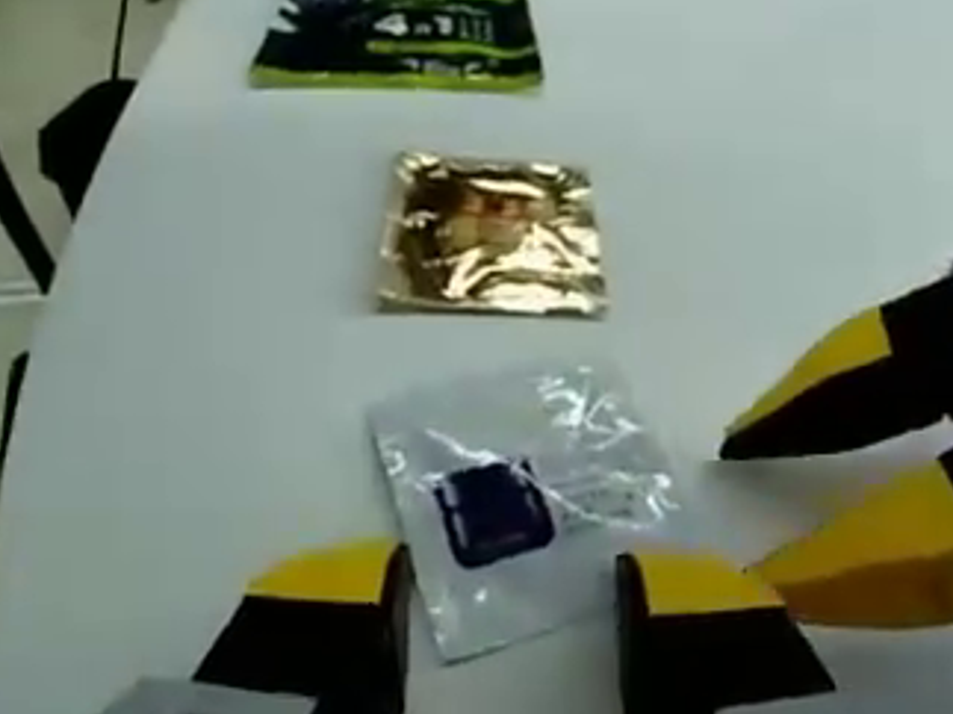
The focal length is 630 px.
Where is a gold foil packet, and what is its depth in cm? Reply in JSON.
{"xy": [497, 228], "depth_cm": 18.7}
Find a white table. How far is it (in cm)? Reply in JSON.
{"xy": [836, 125], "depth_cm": 26.1}
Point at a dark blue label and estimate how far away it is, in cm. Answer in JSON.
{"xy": [517, 503], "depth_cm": 13.5}
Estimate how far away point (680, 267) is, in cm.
18.8
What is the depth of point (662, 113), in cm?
24.0
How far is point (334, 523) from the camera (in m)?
0.126
